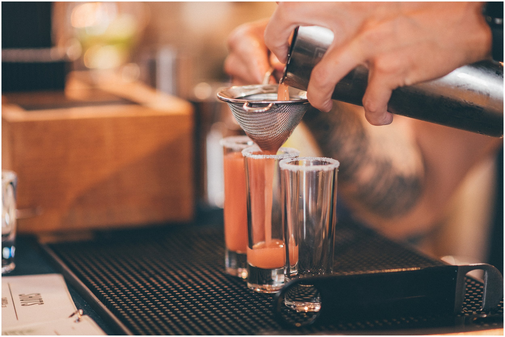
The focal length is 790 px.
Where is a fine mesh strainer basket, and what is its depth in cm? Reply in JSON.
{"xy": [266, 112], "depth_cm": 57.0}
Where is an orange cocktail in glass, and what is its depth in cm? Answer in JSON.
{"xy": [265, 219], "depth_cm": 59.3}
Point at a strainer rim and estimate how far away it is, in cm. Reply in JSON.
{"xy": [257, 101], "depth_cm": 57.1}
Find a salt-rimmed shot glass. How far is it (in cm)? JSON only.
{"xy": [308, 223], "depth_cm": 56.1}
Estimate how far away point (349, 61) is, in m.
0.54
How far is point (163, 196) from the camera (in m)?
0.85
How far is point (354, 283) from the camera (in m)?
0.56
